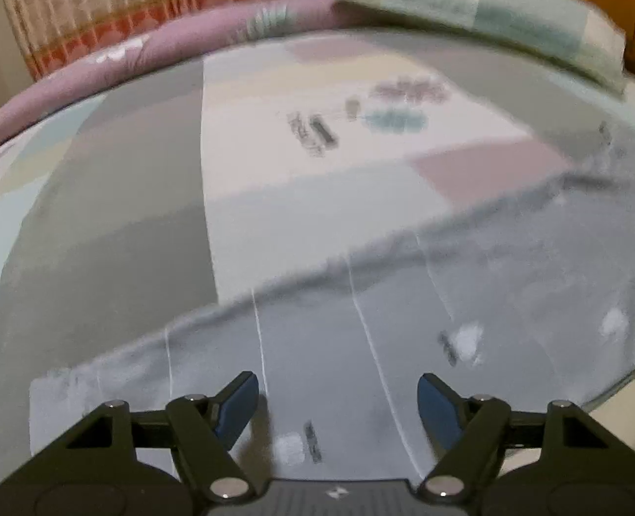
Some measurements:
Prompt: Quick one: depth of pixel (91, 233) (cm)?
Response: 28.5 cm

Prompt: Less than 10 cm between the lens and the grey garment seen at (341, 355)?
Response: no

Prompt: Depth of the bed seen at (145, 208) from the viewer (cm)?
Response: 29.6 cm

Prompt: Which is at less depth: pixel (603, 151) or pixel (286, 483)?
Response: pixel (286, 483)

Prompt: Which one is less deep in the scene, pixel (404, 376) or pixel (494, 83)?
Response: pixel (404, 376)

